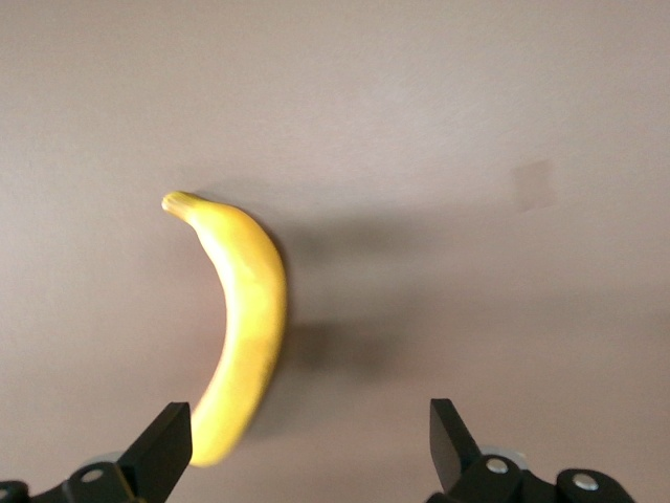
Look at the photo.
Question: distance pixel column 466, row 334 and pixel column 610, row 266
Measure in cm.
Answer: approx 10.4cm

Question: In this picture, how far from the camera is pixel column 610, row 266 (cm)?
Answer: 26.6cm from the camera.

Question: which is nearer, pixel column 342, row 93 or pixel column 357, row 432
Answer: That would be pixel column 342, row 93.

Question: What is the distance between the camera and pixel column 172, row 380 (cm)?
Answer: Its depth is about 30.2cm.

Question: How far from the camera would you say pixel column 466, row 334 is (cm)?
Answer: It's 28.1cm away.

Question: distance from camera to pixel column 144, row 153 (cm)?
Answer: Around 27.1cm.

Question: What's the range from the camera to pixel column 486, row 22 (cm)?
Answer: 24.3cm from the camera.

